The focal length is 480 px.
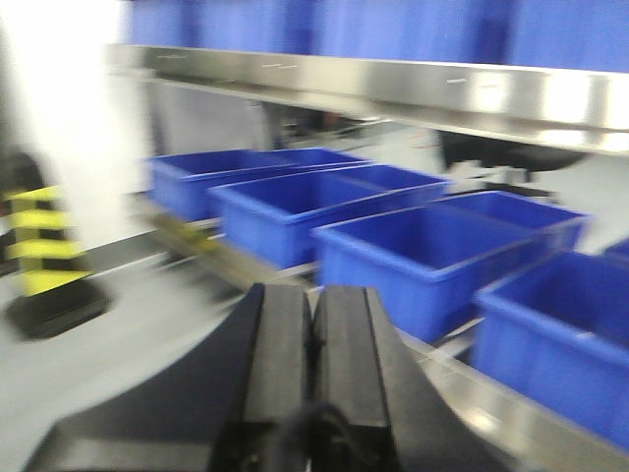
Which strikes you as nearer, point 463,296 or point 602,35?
point 602,35

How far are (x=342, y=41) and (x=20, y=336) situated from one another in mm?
1675

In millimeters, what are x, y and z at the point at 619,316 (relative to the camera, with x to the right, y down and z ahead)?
(715, 235, 1100)

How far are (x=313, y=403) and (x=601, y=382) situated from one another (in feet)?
2.896

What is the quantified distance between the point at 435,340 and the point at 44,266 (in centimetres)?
163.0

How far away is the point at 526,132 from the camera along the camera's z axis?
71.5 centimetres

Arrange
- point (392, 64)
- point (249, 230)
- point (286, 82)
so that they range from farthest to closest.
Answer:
1. point (249, 230)
2. point (286, 82)
3. point (392, 64)

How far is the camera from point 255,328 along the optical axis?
93 millimetres

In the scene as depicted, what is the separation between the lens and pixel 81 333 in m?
1.892

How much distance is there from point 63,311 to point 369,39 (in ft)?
4.467

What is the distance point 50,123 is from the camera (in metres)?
1.995

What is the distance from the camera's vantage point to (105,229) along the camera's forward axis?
2278 mm

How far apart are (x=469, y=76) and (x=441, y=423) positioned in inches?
29.45

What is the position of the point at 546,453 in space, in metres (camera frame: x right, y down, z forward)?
(0.415, 0.412, 0.829)

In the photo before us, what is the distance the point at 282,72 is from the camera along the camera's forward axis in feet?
3.630

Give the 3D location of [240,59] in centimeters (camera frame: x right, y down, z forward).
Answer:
(-16.0, -38.8, 123.1)

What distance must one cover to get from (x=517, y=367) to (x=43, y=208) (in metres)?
1.788

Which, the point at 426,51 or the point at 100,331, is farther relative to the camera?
the point at 100,331

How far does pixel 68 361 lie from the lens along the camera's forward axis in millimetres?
1740

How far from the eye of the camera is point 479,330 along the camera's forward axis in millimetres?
934

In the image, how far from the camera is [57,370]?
5.570ft

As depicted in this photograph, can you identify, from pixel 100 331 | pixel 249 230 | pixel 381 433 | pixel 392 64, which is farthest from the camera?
pixel 100 331

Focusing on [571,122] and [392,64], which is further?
[392,64]
